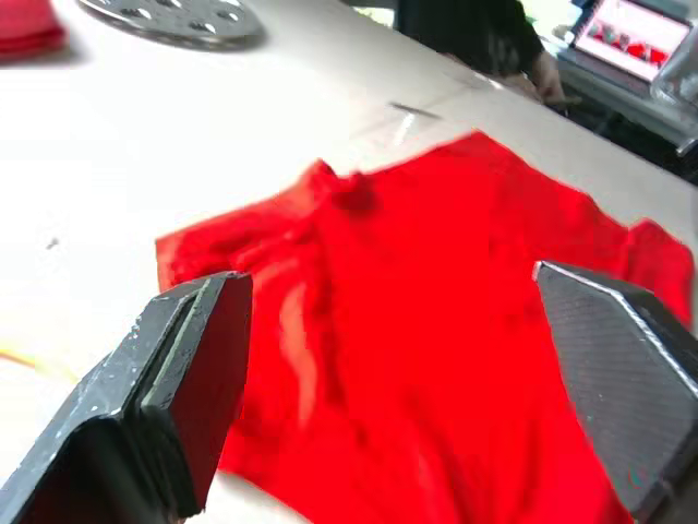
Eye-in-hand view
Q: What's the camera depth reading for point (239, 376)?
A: 8.8 cm.
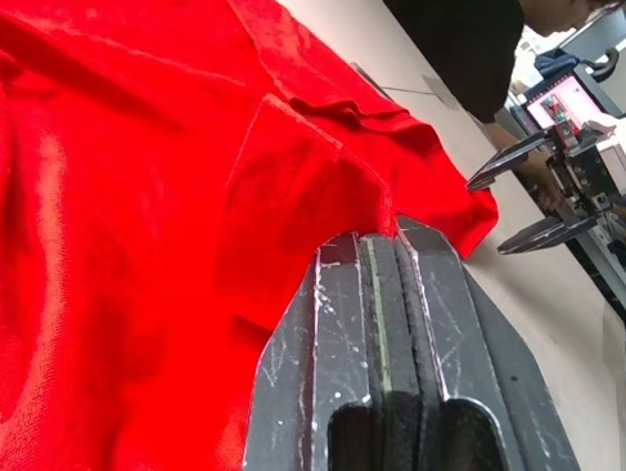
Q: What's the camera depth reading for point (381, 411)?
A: 6.0 cm.
